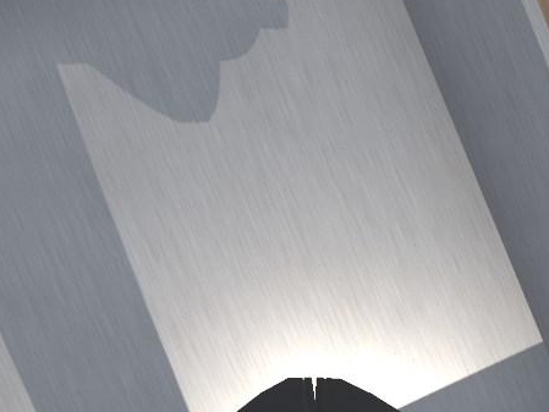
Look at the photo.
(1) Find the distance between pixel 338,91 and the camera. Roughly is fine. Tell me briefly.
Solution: Roughly 25 cm from the viewpoint.
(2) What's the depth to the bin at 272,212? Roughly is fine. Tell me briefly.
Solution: Around 24 cm.
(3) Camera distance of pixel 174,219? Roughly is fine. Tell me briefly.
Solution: Its depth is about 24 cm.
